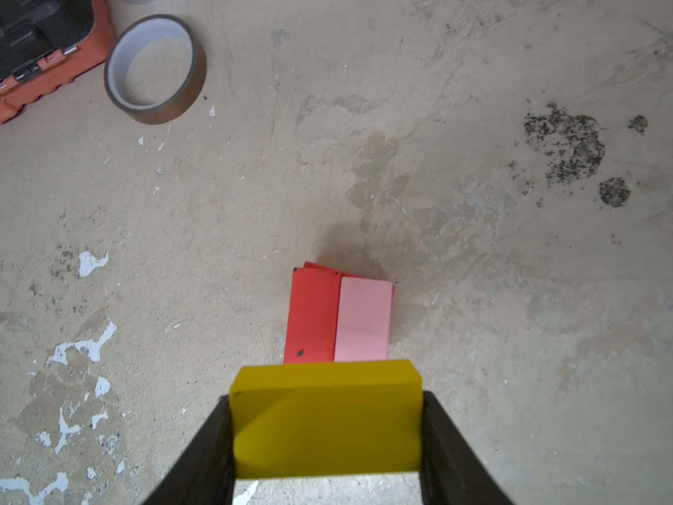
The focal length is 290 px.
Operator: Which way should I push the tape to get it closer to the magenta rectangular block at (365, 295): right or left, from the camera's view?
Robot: Right
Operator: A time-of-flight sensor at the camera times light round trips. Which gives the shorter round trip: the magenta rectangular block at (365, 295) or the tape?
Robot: The magenta rectangular block
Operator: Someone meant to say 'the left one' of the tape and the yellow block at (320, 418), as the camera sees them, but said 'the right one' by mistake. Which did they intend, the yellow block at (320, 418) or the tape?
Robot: The tape
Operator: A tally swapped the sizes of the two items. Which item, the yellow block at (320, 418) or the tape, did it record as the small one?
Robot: The tape
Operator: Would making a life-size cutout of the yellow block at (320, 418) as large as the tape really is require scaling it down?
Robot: No
